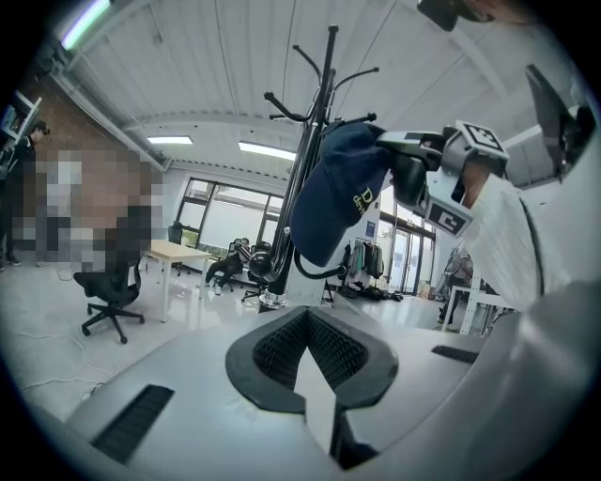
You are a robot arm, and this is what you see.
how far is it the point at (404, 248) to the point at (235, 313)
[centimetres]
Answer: 510cm.
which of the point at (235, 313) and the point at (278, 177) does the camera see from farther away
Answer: The point at (278, 177).
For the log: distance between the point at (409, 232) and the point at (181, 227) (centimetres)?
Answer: 693cm.
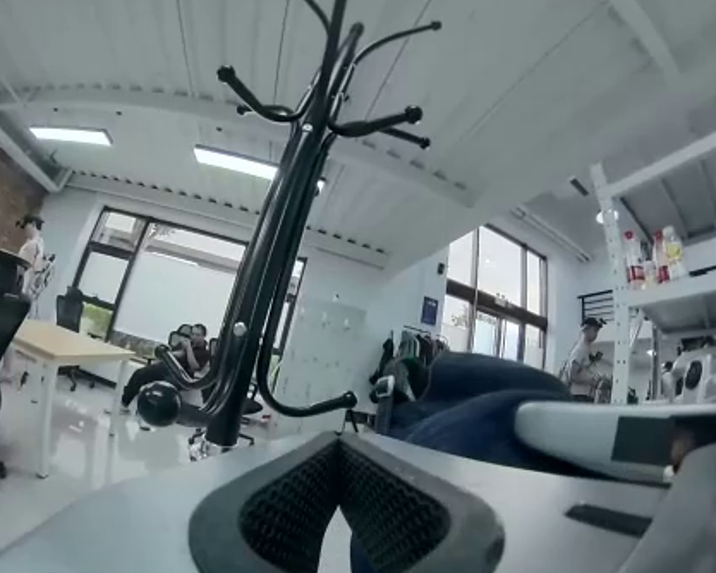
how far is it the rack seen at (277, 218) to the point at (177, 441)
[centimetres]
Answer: 270cm.
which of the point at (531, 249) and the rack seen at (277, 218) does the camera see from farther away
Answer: The point at (531, 249).
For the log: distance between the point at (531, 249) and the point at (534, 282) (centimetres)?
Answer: 77cm.
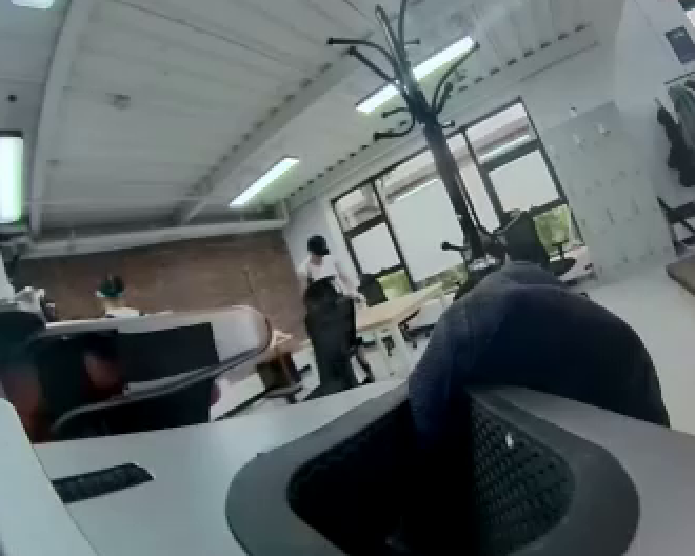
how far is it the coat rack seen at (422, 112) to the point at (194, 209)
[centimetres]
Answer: 411cm.
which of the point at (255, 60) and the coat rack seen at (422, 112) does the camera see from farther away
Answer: The point at (255, 60).
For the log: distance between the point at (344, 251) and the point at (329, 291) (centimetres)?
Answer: 291cm.
